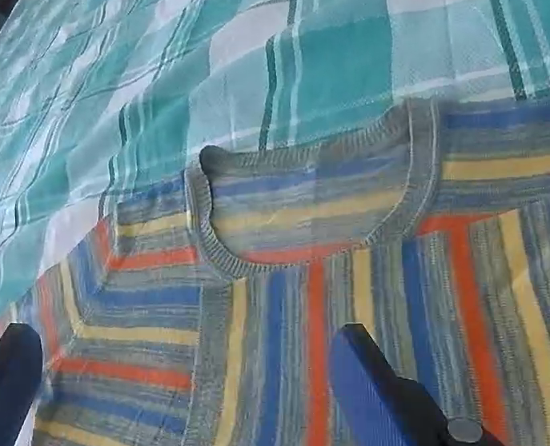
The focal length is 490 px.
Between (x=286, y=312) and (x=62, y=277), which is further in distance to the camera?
(x=62, y=277)

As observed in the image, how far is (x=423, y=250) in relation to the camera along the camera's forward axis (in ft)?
0.76

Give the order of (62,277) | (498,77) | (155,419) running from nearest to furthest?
(498,77) → (155,419) → (62,277)

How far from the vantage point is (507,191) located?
218 millimetres

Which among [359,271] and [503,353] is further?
[359,271]

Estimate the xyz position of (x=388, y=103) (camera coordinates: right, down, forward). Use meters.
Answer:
(0.069, -0.069, 0.281)

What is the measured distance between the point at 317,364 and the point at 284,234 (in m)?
0.08

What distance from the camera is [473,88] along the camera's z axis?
9.94 inches

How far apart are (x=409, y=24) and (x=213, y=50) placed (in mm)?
183

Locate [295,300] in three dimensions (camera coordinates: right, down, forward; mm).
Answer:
(11, 41, 262)

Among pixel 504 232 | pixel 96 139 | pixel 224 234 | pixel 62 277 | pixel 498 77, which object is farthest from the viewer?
pixel 96 139

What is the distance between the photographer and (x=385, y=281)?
0.774ft

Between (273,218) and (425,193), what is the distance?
0.10m

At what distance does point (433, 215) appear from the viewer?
23.6 centimetres

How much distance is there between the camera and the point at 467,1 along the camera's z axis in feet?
0.92

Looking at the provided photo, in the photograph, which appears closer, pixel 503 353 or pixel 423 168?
pixel 503 353

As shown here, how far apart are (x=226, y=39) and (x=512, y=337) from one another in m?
0.33

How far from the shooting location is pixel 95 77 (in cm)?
58.5

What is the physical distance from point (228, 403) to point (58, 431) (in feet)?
0.50

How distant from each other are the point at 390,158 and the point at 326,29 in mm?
131

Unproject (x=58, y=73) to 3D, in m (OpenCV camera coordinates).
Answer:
(-0.334, -0.235, 0.692)

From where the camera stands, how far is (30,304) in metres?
0.41

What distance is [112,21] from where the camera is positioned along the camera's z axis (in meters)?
0.68
